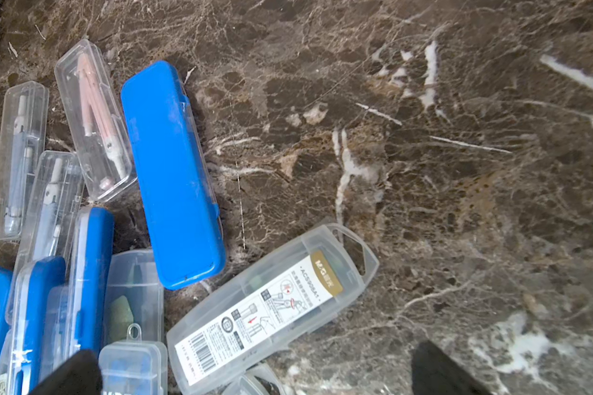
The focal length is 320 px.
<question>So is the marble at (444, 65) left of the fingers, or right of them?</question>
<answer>Right</answer>
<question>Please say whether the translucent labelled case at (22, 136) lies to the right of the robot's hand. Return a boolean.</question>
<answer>False</answer>
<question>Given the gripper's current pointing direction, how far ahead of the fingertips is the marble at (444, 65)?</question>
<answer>Roughly 14 cm</answer>
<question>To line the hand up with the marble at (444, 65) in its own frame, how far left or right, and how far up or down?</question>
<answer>11 cm right, 6 cm up</answer>
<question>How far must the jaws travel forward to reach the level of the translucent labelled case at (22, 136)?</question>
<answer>Roughly 22 cm</answer>
